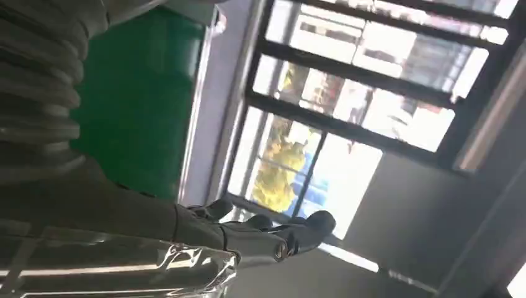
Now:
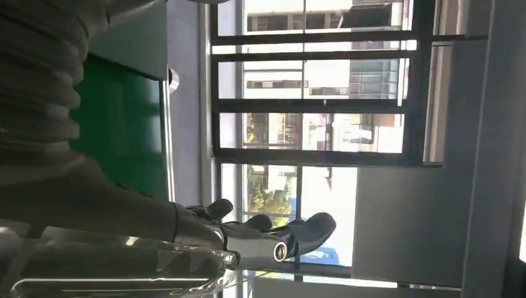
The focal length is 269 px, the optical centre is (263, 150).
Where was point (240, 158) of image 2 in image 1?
[269, 105]
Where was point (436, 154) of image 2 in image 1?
[470, 163]
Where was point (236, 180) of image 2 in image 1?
[260, 124]
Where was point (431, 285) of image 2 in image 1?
[408, 277]
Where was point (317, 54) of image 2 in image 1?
[385, 16]
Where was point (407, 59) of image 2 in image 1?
[484, 51]
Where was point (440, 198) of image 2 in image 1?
[454, 206]
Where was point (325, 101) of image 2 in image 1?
[373, 74]
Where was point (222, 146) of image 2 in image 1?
[255, 88]
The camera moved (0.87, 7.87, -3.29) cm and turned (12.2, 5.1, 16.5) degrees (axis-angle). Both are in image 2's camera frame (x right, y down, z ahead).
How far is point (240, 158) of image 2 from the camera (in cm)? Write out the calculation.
Same point in image 1: (269, 105)
Lens distortion: small
Without the rotation = (269, 105) rotated by (-12.2, -5.1, -16.5) degrees = (241, 165)
Shift in y = 165 − 158 = 7 px, too small to triangulate
Estimated depth ≈ 266.0 cm
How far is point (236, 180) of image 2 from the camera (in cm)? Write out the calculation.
Same point in image 1: (260, 124)
Lens distortion: small
Without the rotation = (260, 124) rotated by (-12.2, -5.1, -16.5) degrees = (237, 186)
Shift in y = 186 − 180 = 6 px, too small to triangulate
Estimated depth ≈ 280.9 cm
